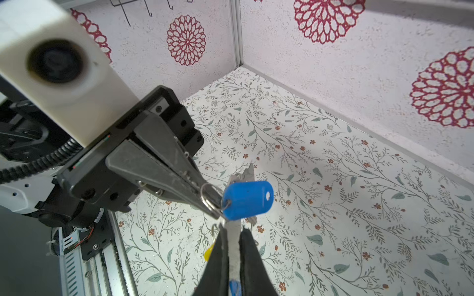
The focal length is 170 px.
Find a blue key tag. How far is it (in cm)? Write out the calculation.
Position in the image: (249, 195)
Edge pixels: (222, 202), (273, 198)
Size in pixels = √((273 - 222)² + (202 - 198)²) = 51 px
Physical size ≈ 3.1 cm
Depth = focal length × physical size / size in pixels = 170 × 3.1 / 51 = 10.3 cm
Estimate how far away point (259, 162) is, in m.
0.497
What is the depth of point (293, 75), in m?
0.670
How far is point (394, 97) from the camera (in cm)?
45.5
